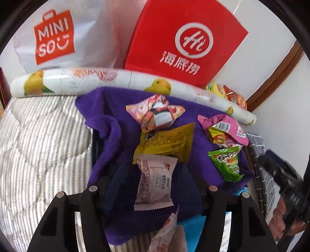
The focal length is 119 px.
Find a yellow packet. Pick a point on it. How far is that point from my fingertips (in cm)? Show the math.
Where the fingertips would meet: pixel (152, 165), depth ≈ 13.1 cm
Yellow packet: pixel (170, 143), depth ≈ 14.7 cm
Ahead = object depth - fingertip depth = 14.7 - 13.1 = 1.6 cm
Right of the fingertips ≈ 2.3 cm
Down from the fingertips ≈ -2.4 cm
Total distance = √(ahead² + right² + down²) = √(1.6² + 2.3² + (-2.4)²) = 3.7 cm
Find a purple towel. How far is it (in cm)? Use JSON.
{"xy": [108, 139], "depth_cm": 14.6}
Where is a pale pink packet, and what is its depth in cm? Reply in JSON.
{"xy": [155, 184], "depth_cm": 13.5}
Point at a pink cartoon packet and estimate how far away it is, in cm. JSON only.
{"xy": [155, 114], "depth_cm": 14.7}
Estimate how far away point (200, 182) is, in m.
0.082
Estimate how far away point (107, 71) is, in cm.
16.8
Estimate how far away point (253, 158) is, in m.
0.282
